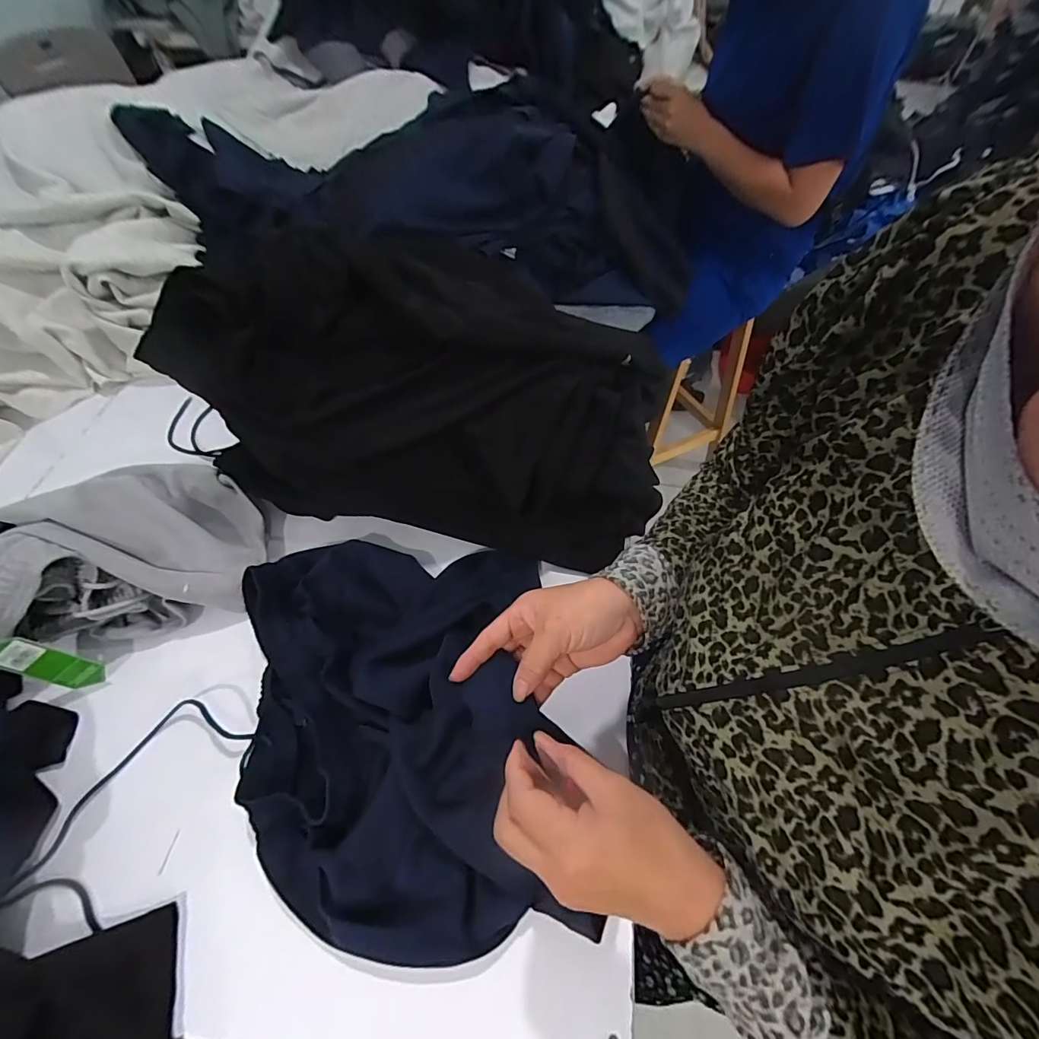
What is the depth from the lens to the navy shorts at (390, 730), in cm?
40.0
